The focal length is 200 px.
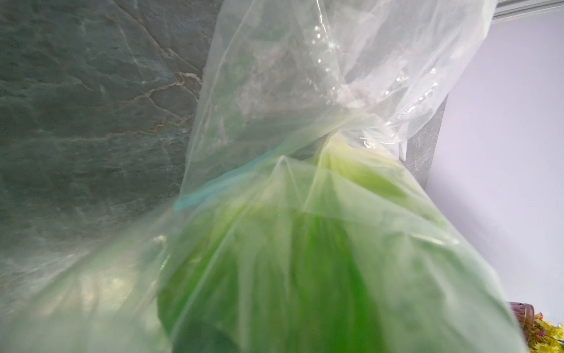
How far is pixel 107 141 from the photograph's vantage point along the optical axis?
0.308 ft

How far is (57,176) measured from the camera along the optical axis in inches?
3.38

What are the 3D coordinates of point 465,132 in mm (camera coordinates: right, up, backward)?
(460, 99, -503)

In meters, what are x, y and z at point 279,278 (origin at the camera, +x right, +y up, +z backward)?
(-0.002, -0.051, -0.104)

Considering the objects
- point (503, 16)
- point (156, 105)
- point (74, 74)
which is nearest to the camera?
point (74, 74)

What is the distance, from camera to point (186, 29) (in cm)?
10.5

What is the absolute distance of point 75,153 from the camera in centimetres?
8.8

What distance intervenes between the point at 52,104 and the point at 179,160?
52 millimetres

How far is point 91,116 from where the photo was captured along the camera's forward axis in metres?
0.089

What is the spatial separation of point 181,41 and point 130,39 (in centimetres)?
2.3

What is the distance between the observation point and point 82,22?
0.267ft

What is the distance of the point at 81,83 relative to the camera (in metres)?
0.085

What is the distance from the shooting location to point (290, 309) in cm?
8.7

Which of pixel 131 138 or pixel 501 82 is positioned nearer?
pixel 131 138

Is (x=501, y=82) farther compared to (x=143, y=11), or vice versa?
(x=501, y=82)

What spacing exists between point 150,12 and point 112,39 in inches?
0.85

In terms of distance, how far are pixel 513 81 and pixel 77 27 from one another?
28.38 inches
